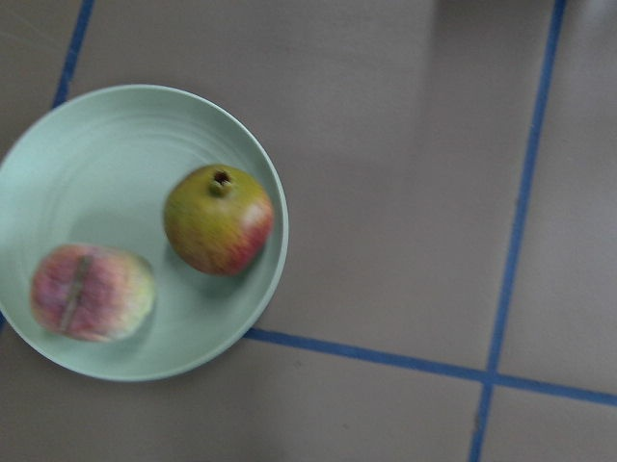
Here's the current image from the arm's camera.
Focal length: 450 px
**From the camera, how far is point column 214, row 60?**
37.8 cm

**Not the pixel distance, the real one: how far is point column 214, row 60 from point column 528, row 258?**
31.6 cm

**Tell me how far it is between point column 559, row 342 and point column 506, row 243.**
9.3 cm

